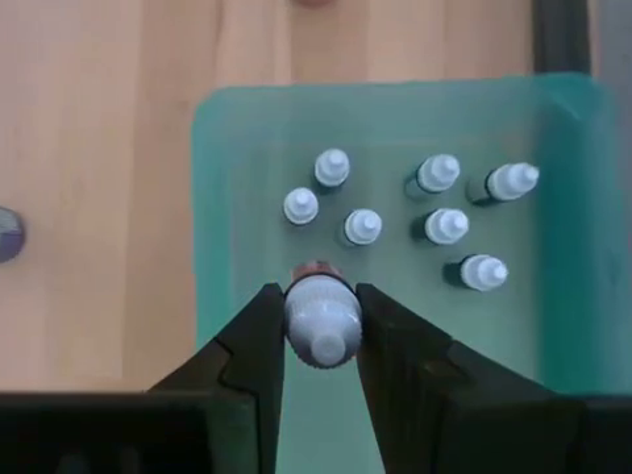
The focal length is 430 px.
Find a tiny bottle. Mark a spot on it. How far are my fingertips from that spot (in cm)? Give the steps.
Where the fingertips would meet: pixel (309, 309), depth ≈ 10.9 cm
Tiny bottle: pixel (435, 177), depth ≈ 21.0 cm
Forward = object depth − fingertip depth = 21.0 − 10.9 = 10.1 cm
Right of the fingertips ≈ 7.2 cm
Down from the fingertips ≈ -4.8 cm
Straight-line distance = √(forward² + right² + down²) = √(10.1² + 7.2² + (-4.8)²) = 13.3 cm
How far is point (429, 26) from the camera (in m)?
0.26
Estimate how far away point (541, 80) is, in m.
0.19
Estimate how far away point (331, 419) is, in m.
0.24
